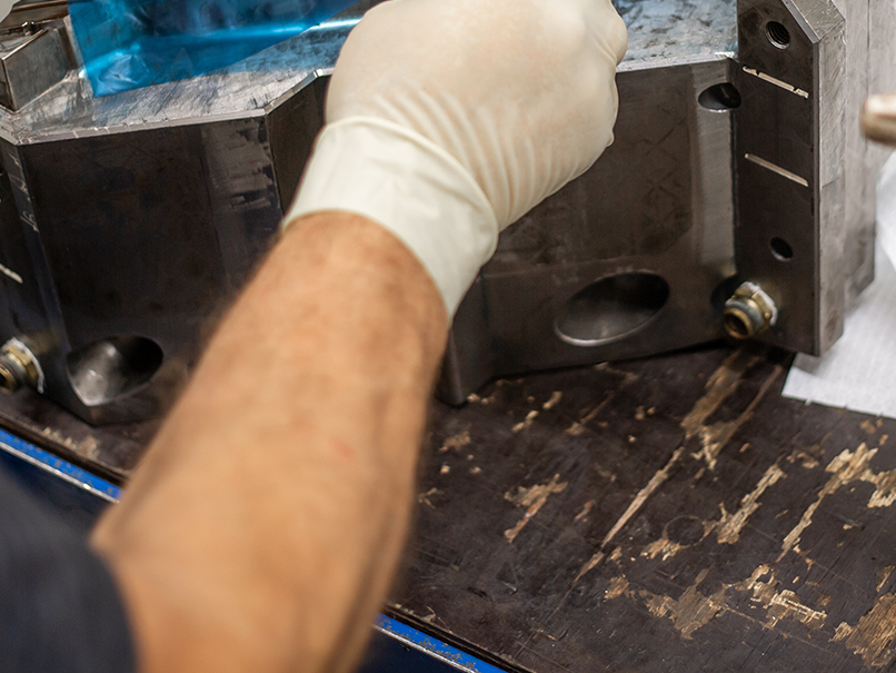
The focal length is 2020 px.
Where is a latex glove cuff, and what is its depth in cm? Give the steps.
Pixel: (402, 196)
Edges: (318, 138), (491, 256)
Size in the image = √((491 - 318)² + (256 - 138)²) = 209 px
True size ≈ 7.6 cm
Depth = focal length × true size / size in the image = 2020 × 7.6 / 209 = 73.5 cm
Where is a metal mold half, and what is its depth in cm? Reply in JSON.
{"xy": [598, 251], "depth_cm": 88.2}
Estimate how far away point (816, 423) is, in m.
0.865
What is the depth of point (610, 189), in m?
0.866
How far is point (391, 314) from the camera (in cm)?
67.8
